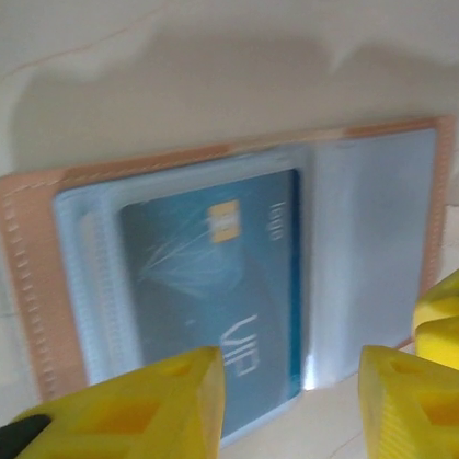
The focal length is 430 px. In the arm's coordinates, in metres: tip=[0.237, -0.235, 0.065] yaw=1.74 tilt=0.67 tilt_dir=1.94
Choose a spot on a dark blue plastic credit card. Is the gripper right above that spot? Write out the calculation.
Dark blue plastic credit card: pixel (213, 296)
Going straight down, the gripper lands at: (210, 299)
Error right in the image ≈ 0.001 m
Error up in the image ≈ 0.001 m
Image right, in the arm's axes = (cos(yaw), sin(yaw)) = (cos(1.74), sin(1.74)) = (-0.168, 0.986)
Image up, in the arm's axes = (-sin(yaw), cos(yaw)) = (-0.986, -0.168)
Move = error right · image right + error up · image up = 0.001 · (-0.168, 0.986) + 0.001 · (-0.986, -0.168) = (-0.001, 0.001) m
New position = tip + move = (0.237, -0.235) + (-0.001, 0.001) = (0.236, -0.234) m
Distance to move = √((-0.001)² + 0.001²) = 0.001 m
Lined up (within 0.02 m)? 0.001 < 0.02, so yes
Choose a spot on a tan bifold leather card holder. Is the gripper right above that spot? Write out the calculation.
Tan bifold leather card holder: pixel (26, 274)
Going straight down, the gripper lands at: (210, 299)
Error right in the image ≈ -0.042 m
Error up in the image ≈ 0.016 m
Image right, in the arm's axes = (cos(yaw), sin(yaw)) = (cos(1.74), sin(1.74)) = (-0.168, 0.986)
Image up, in the arm's axes = (-sin(yaw), cos(yaw)) = (-0.986, -0.168)
Move = error right · image right + error up · image up = -0.042 · (-0.168, 0.986) + 0.016 · (-0.986, -0.168) = (-0.009, -0.044) m
New position = tip + move = (0.237, -0.235) + (-0.009, -0.044) = (0.228, -0.279) m
Distance to move = √((-0.009)² + (-0.044)²) = 0.045 m
Lined up (within 0.02 m)? 0.045 ≥ 0.02, so no
